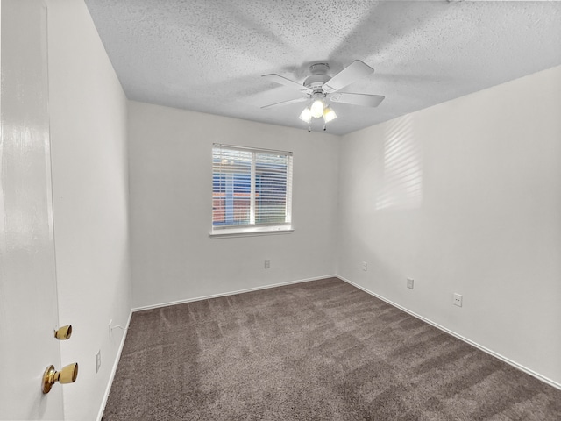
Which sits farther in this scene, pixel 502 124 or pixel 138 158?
pixel 138 158

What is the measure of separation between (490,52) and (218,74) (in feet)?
6.30

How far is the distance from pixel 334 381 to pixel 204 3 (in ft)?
8.21

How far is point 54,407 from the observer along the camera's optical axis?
0.66m

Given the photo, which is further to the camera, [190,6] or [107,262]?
[107,262]

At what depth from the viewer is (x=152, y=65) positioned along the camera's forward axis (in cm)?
183

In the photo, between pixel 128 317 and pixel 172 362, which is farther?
pixel 128 317

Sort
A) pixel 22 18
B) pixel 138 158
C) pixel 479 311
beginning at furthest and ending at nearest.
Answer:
1. pixel 138 158
2. pixel 479 311
3. pixel 22 18

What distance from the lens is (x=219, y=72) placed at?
75.6 inches

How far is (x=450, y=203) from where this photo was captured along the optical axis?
2.39 meters

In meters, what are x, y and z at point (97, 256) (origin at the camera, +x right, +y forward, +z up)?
(-1.08, 1.42, -0.27)

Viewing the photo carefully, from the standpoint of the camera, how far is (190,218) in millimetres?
2939

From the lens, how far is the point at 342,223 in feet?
12.7

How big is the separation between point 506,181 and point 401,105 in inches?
46.8

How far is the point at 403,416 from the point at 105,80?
9.64 feet

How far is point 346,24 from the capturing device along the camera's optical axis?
1.36 metres

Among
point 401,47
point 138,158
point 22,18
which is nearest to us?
point 22,18

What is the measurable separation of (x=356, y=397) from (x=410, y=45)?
2.33 metres

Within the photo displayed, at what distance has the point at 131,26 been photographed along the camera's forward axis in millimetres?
1416

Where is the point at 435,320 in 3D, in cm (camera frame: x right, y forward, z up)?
(164, 255, -117)

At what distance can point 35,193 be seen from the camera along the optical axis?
22.5 inches

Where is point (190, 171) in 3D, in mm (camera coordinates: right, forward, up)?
(-1082, 2896, 470)

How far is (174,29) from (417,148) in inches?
100
